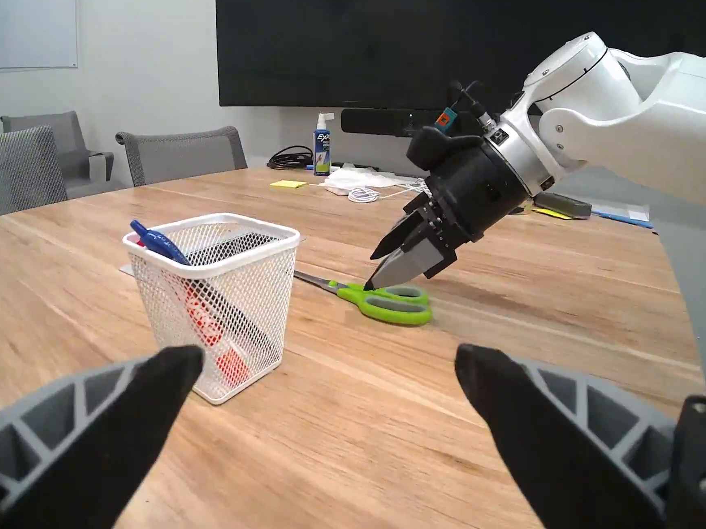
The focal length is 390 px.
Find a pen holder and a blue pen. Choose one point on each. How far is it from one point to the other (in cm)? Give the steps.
Pen holder: pixel (221, 303), depth ≈ 23.9 cm
Blue pen: pixel (153, 239), depth ≈ 23.8 cm
Offset in the image plane ≈ 5.8 cm
Depth offset = 23.9 - 23.8 = 0.1 cm
Total distance = √(offset in the image plane² + depth offset²) = √(5.8² + 0.1²) = 5.8 cm
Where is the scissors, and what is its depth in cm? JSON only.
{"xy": [398, 303], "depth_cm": 39.2}
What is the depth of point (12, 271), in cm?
46.9
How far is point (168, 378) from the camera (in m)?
0.089
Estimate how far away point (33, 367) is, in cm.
29.2
